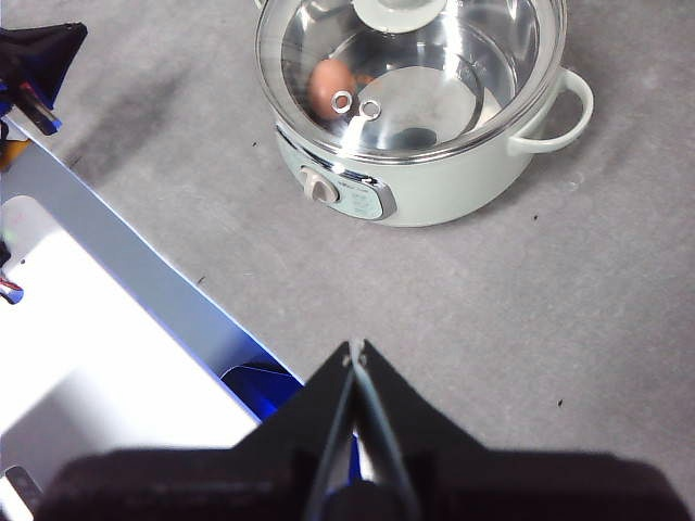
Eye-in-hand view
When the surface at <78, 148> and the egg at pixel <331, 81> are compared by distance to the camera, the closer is the egg at pixel <331, 81>.
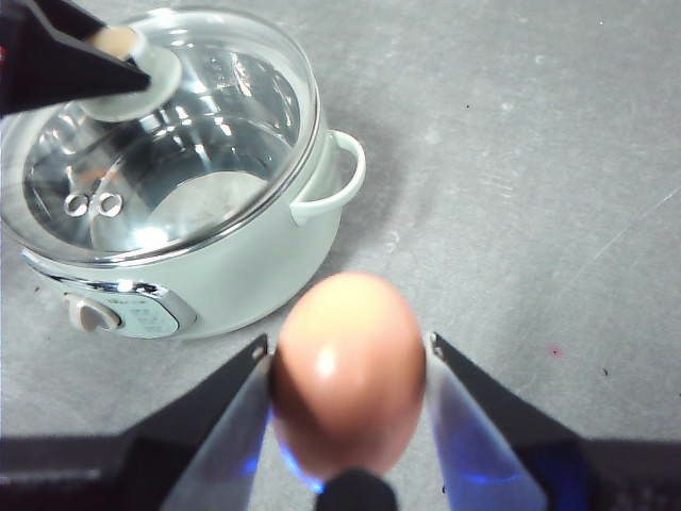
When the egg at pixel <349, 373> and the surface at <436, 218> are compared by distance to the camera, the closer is the egg at pixel <349, 373>.
